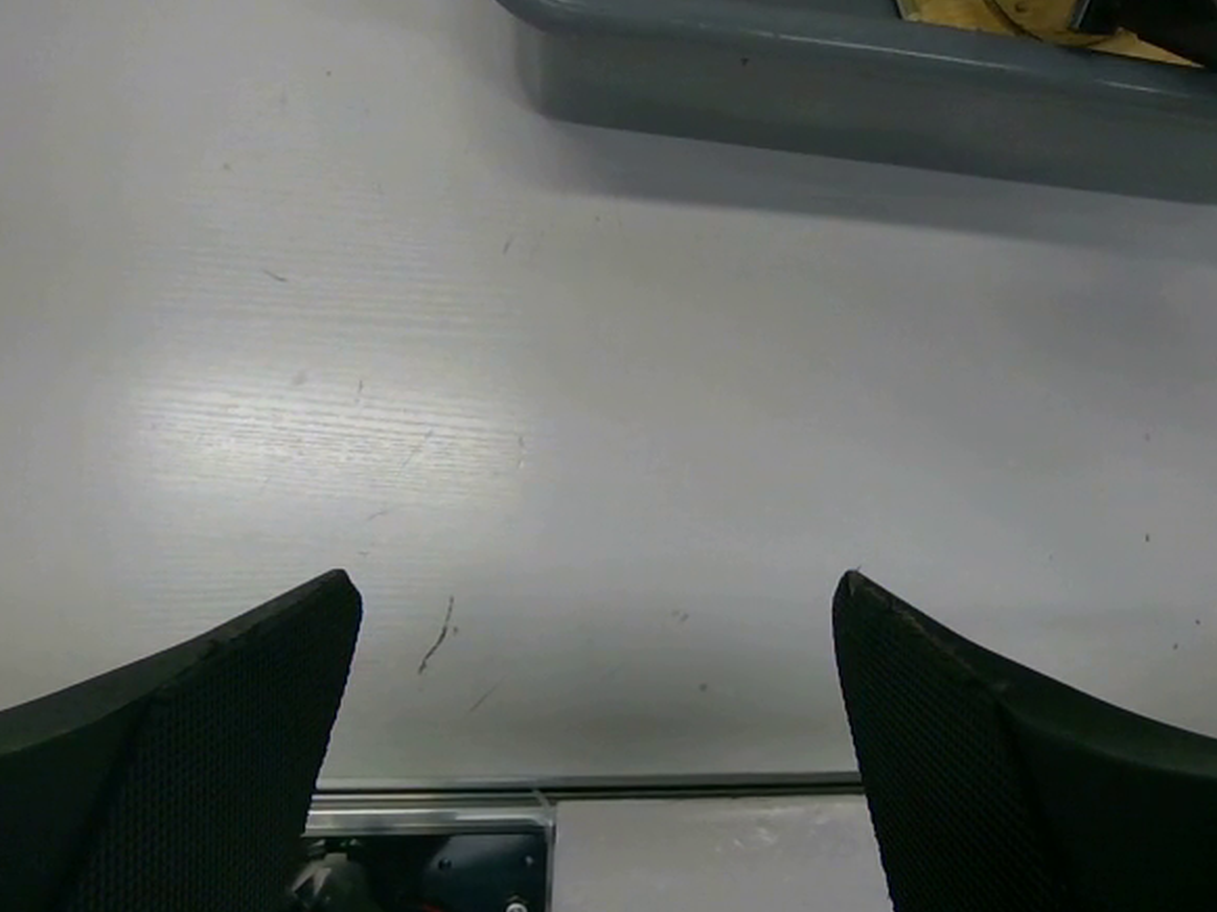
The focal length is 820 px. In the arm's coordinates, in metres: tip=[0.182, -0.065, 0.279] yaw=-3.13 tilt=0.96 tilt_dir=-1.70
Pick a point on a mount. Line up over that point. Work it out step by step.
Mount: pixel (425, 881)
Going straight down, the gripper lands at: (505, 556)
Offset right in the picture ≈ -0.036 m
Offset up in the picture ≈ -0.159 m
Picture right, in the arm's axes = (cos(yaw), sin(yaw)) = (cos(-3.13), sin(-3.13)) = (-1.000, -0.012)
Picture up, in the arm's axes = (-sin(yaw), cos(yaw)) = (0.012, -1.000)
Move = offset right × picture right + offset up × picture up = -0.036 × (-1.000, -0.012) + (-0.159) × (0.012, -1.000) = (0.034, 0.159) m
Target = tip + move = (0.182, -0.065) + (0.034, 0.159) = (0.216, 0.094) m
Distance to move = √(0.034² + 0.159²) = 0.163 m
Already lined up (within 0.02 m)? 0.163 ≥ 0.02, so no
